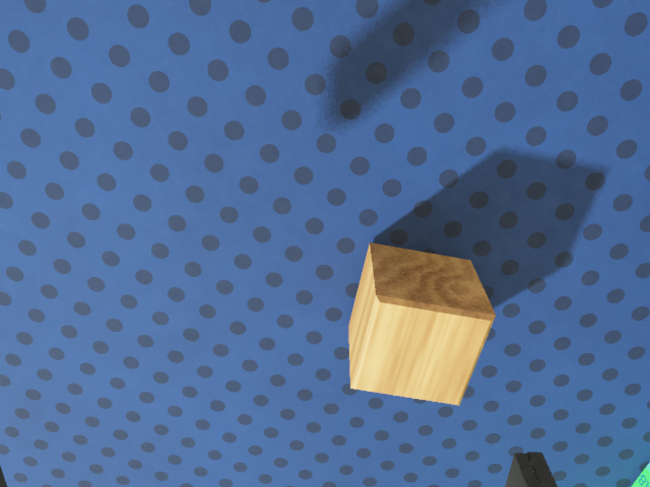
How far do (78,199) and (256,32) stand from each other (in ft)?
0.21

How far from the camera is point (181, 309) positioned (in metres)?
0.16

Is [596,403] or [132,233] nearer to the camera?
[132,233]

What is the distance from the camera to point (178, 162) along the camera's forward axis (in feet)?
0.44

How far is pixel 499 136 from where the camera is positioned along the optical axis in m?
0.13

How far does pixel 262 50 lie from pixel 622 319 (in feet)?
0.41

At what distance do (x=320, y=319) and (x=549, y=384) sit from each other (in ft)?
0.25

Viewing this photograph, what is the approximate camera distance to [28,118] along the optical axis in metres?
0.13

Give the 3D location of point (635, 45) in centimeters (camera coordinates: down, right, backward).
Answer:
(-4.5, 7.1, -12.0)

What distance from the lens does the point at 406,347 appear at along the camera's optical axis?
125 millimetres

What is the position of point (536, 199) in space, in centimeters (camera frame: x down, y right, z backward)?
(-1.2, 5.5, -13.8)

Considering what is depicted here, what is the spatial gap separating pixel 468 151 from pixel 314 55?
0.147 feet

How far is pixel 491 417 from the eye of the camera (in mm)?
173

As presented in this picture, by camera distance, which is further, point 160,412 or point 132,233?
point 160,412

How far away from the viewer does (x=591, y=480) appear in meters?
0.18

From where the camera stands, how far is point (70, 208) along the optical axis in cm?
14.2

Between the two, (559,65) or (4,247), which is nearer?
(559,65)
